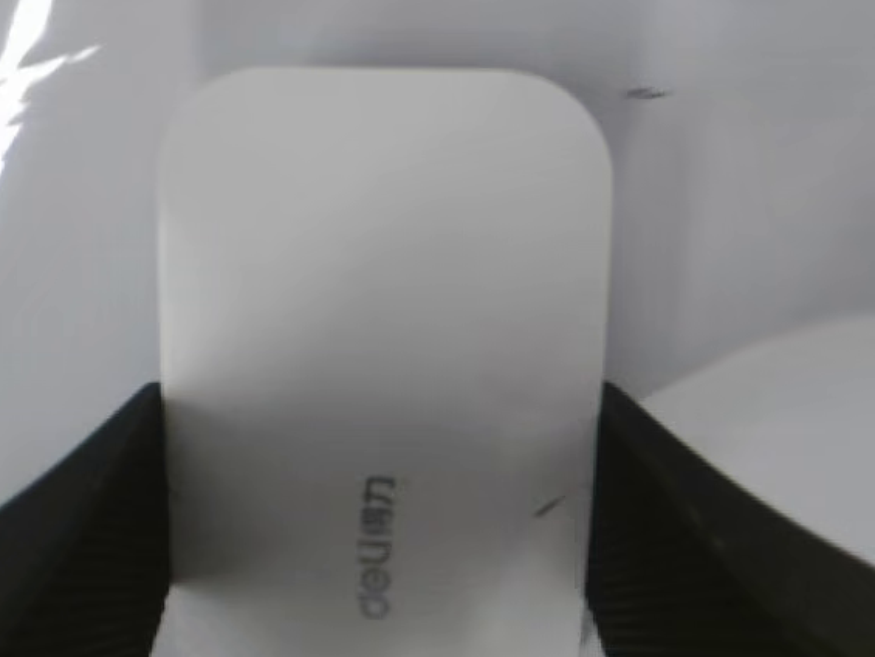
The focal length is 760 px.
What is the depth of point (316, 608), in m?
0.108
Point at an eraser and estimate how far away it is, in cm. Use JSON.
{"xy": [380, 344], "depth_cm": 10.2}
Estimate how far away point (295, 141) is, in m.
0.099
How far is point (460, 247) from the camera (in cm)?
10.0
